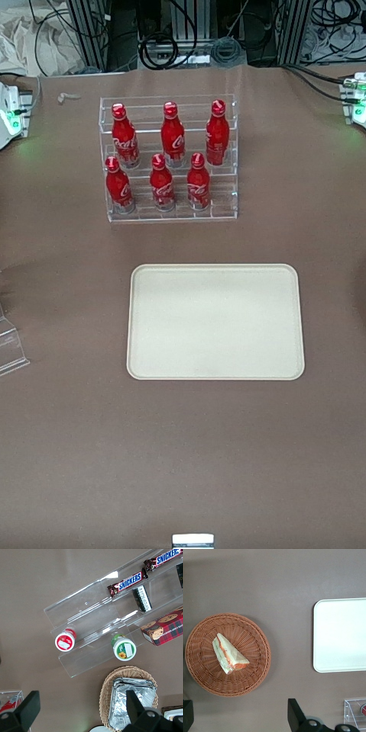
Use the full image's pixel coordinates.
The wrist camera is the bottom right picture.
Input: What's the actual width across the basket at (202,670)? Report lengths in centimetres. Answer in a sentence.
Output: The real width of the basket at (202,670) is roughly 29.1 centimetres.
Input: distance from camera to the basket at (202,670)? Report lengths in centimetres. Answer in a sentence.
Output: In camera coordinates, the basket at (202,670) has a depth of 59.2 centimetres.
